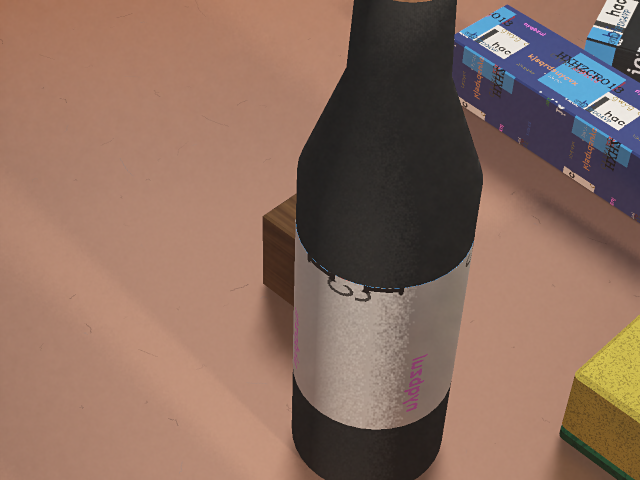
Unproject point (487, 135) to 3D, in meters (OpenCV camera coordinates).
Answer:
(0.083, -0.052, 0.644)

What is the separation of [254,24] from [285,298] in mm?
203

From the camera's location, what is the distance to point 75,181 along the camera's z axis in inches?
24.10

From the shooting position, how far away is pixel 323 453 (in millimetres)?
487

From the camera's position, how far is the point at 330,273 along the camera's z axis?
1.370 feet

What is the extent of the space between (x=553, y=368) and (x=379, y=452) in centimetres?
10.1

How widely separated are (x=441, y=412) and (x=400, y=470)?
2.8cm

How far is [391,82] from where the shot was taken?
373 mm

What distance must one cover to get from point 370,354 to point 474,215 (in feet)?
0.20

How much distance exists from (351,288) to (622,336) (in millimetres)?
137

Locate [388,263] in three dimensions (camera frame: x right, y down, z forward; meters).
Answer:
(0.021, 0.007, 0.405)

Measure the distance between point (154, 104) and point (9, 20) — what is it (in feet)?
0.35

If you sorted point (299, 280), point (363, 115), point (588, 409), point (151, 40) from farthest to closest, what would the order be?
point (151, 40) → point (588, 409) → point (299, 280) → point (363, 115)

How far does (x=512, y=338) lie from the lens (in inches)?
21.70

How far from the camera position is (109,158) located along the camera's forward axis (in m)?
0.62

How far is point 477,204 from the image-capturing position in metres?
0.41

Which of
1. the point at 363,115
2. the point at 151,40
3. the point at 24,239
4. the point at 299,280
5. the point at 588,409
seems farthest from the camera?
the point at 151,40

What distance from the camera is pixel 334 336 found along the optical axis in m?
0.44

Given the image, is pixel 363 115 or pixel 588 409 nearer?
pixel 363 115

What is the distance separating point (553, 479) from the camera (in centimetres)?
50.1

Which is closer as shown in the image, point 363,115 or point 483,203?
point 363,115

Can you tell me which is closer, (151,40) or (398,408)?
(398,408)

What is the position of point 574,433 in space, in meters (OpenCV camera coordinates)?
(0.099, 0.075, 0.506)
